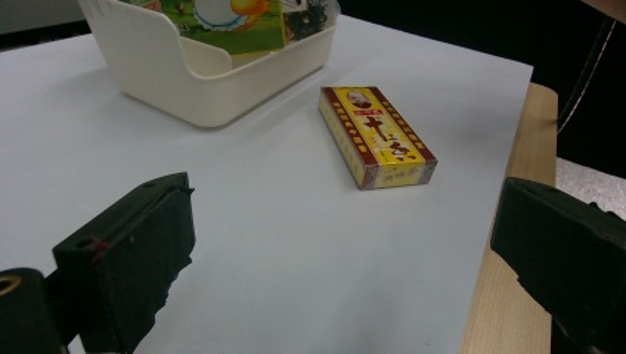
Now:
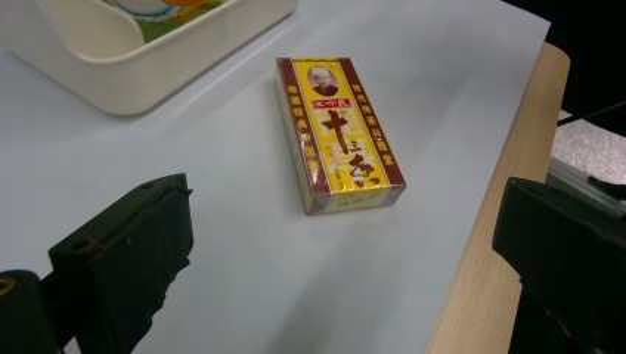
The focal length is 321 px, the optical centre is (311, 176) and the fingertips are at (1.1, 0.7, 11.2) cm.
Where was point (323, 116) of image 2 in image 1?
[364, 119]
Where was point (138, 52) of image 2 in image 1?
[231, 71]
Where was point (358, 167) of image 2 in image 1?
[397, 149]
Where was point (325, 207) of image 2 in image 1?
[374, 179]
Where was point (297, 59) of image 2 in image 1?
[336, 87]
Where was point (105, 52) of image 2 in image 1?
[207, 72]
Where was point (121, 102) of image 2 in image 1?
[210, 114]
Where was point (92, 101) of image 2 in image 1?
[185, 116]
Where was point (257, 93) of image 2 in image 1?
[306, 115]
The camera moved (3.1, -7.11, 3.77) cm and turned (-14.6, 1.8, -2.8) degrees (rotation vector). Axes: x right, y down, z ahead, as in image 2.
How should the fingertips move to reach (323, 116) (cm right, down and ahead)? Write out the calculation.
Same point in image 1: (364, 119)
Lens distortion: small
Without the rotation = (364, 119) rotated by (14.6, -1.8, 2.8) degrees = (363, 32)
Parallax in y = 32 - 116 = -84 px
Pixels from centre = 32 - 176 = -144 px
Depth = (focal length * move down - pixels from centre * move ahead) / parallax = (321 * (-7.11) - (-144) * 3.77) / (-84) = (-2282.31 - (-542.88)) / (-84) = -1739.43 / (-84) = 20.7 cm
Right of the camera = (x - centre x) * depth / focal length = (323 - 311) * 20.7 / 321 = 0.8 cm
Down from the camera = (y - centre y) * depth / focal length = (116 - 176) * 20.7 / 321 = -3.9 cm
From the fingertips = (right, down, depth) - fingertips = (0.8, -3.9, 20.7) - (1.1, 0.7, 11.2) = (-0.3, -4.6, 9.5) cm
Between the fingers? no
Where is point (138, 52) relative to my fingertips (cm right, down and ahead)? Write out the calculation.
Same point in image 1: (231, 71)
Lens distortion: small
Without the rotation = (231, 71) rotated by (14.6, -1.8, 2.8) degrees = (217, -37)
Parallax in y = -37 - 52 = -89 px
Pixels from centre = -37 - 176 = -213 px
Depth = (focal length * move down - pixels from centre * move ahead) / parallax = (321 * (-7.11) - (-213) * 3.77) / (-89) = (-2282.31 - (-803.01)) / (-89) = -1479.3 / (-89) = 16.6 cm
Right of the camera ~ -9.1 cm
Down from the camera ~ -6.5 cm
From the fingertips = (right, down, depth) - fingertips = (-9.1, -6.5, 16.6) - (1.1, 0.7, 11.2) = (-10.2, -7.2, 5.4) cm
Between the fingers? no
